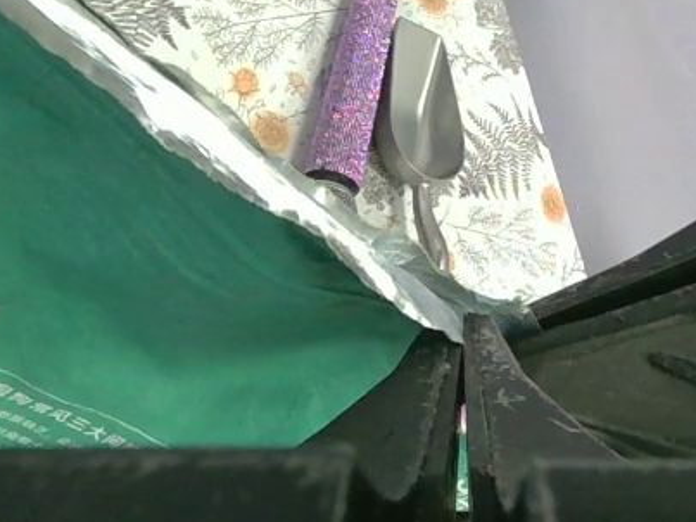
* **the spot at pixel [484, 57] range from camera:** 0.709 m
* **which nearer the spot at pixel [536, 346] vs the spot at pixel [487, 37]:** The spot at pixel [536, 346]
* **nearest to cam (the spot at pixel [318, 18]|the spot at pixel [643, 31]):** The spot at pixel [318, 18]
